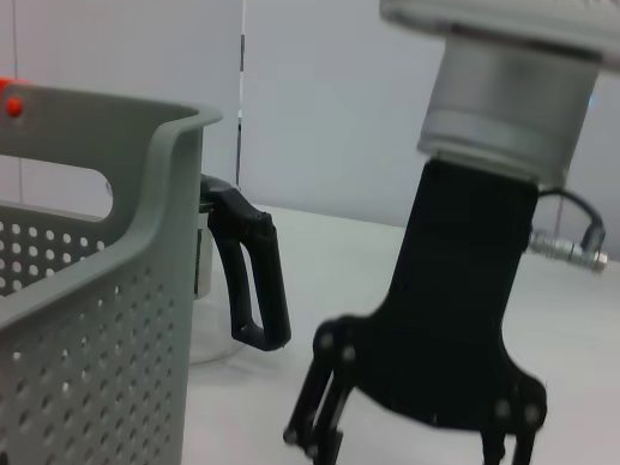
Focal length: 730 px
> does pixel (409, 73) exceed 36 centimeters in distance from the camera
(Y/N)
Y
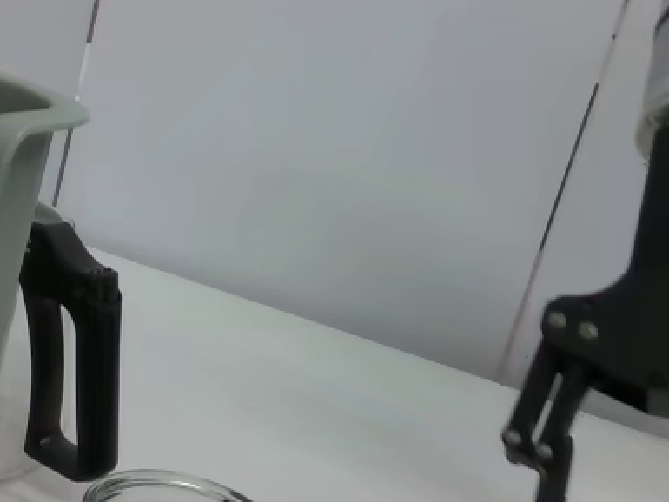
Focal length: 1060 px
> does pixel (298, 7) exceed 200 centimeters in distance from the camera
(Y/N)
N
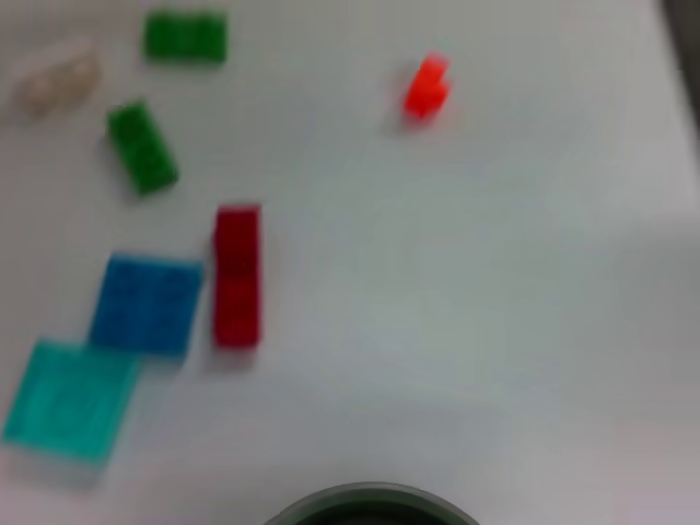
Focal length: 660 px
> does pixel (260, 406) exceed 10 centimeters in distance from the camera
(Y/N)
Y
